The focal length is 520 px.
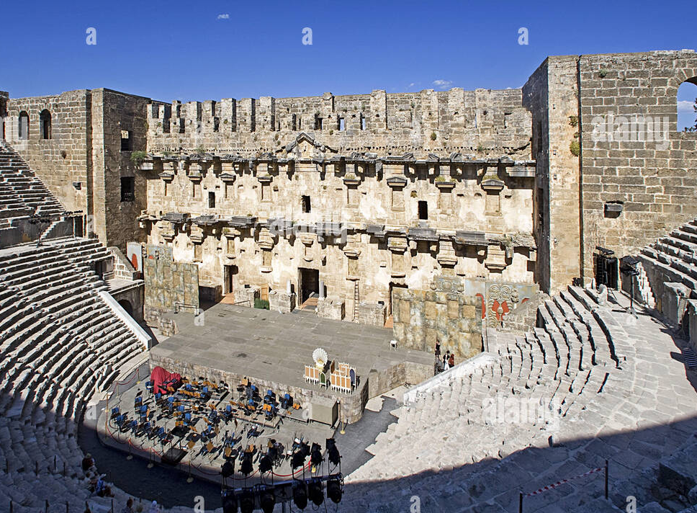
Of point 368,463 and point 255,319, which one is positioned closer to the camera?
point 368,463

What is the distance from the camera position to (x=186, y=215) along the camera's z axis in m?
23.2

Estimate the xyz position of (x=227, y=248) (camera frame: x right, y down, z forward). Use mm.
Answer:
(-5456, -338, 23018)

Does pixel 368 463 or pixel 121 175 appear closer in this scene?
pixel 368 463

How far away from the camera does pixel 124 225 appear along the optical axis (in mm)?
22766

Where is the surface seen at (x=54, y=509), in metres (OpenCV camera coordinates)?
(-4.41, 3.80, 7.50)

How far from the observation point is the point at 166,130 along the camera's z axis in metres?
23.4

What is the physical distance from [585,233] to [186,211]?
640 inches

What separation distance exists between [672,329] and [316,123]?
14349mm

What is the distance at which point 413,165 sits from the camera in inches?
782

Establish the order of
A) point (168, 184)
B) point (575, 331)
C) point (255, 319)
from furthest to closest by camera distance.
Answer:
point (168, 184)
point (255, 319)
point (575, 331)

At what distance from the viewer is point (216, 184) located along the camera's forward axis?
23003 mm

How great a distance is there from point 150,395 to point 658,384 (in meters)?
11.6

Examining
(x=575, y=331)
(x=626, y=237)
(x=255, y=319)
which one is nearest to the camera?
(x=575, y=331)

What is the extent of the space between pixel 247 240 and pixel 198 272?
259 cm

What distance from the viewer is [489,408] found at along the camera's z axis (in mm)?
10083

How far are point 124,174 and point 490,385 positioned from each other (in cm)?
1825

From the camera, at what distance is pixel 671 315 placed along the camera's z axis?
11.9 metres

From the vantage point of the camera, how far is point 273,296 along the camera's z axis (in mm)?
21473

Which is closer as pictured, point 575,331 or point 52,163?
point 575,331

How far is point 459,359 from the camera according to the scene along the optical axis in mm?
16815

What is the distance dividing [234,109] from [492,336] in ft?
46.5

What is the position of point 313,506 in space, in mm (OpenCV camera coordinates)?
(-548, 3826, 7979)
